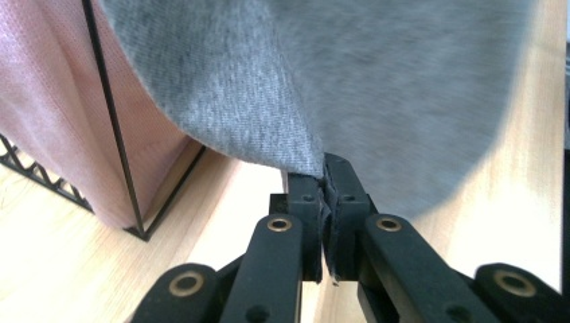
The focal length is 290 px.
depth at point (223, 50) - 3.2 in
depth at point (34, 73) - 4.1 in
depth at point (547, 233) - 8.5 in
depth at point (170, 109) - 3.2 in
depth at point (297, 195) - 3.3 in
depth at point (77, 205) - 9.3 in
